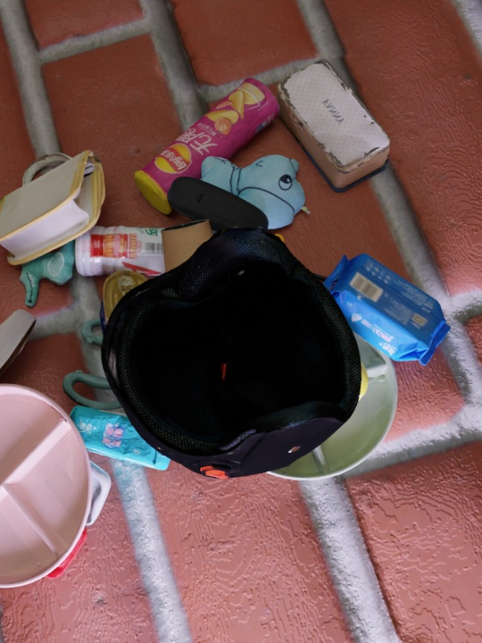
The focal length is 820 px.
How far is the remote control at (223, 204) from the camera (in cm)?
103.4
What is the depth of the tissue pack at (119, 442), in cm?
97.4
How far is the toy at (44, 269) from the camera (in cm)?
109.7
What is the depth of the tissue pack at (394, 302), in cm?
98.9
